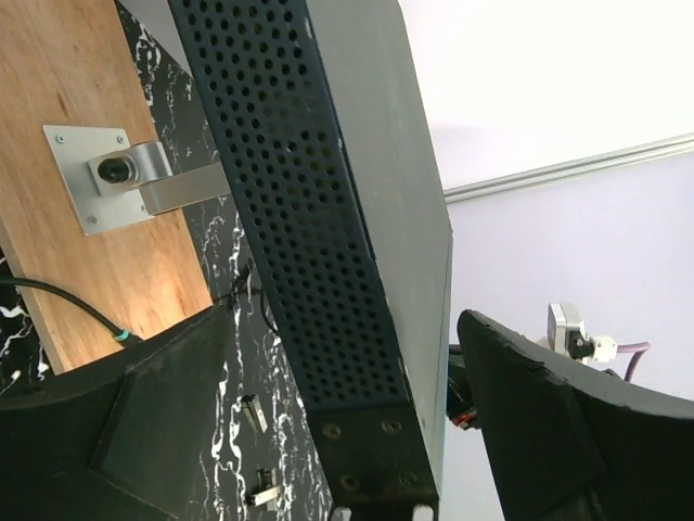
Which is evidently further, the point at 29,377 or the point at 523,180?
the point at 523,180

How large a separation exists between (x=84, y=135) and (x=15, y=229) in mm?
125

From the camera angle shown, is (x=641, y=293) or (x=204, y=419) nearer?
(x=204, y=419)

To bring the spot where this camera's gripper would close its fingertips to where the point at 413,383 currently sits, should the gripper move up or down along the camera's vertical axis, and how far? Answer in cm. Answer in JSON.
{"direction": "down", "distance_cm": 2.4}

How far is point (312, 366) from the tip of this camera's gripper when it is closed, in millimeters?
22

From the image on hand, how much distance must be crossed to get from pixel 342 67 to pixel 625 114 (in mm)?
921

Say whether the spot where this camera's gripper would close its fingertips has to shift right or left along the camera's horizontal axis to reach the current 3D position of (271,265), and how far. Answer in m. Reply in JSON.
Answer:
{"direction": "left", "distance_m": 0.025}

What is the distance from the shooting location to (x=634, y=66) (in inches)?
28.06

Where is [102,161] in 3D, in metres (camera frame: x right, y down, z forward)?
(-0.225, -0.094, 0.382)

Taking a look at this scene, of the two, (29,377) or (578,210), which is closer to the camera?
(29,377)

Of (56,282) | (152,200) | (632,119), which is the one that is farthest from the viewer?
(632,119)

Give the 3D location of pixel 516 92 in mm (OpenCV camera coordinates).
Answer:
(296, -303, 740)

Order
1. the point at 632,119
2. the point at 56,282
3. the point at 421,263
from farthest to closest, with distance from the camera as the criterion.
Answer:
the point at 632,119 > the point at 56,282 > the point at 421,263

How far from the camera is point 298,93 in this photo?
4.98 inches

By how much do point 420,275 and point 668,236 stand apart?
101.8 centimetres

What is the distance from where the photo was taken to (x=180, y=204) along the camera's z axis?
387mm

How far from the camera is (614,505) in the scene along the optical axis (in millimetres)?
67

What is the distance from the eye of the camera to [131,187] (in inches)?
15.76

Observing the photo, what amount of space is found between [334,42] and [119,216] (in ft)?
1.191

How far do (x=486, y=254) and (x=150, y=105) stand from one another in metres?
0.783

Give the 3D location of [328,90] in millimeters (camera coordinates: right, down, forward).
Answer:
(-6, -52, 125)

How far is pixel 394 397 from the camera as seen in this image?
0.150 m

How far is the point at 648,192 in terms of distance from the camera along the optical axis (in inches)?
37.97

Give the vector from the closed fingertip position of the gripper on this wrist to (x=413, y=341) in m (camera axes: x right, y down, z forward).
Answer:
(0.028, 0.011, 0.019)

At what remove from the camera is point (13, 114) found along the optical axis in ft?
1.114

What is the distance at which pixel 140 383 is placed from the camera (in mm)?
85

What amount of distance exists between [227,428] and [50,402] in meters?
0.537
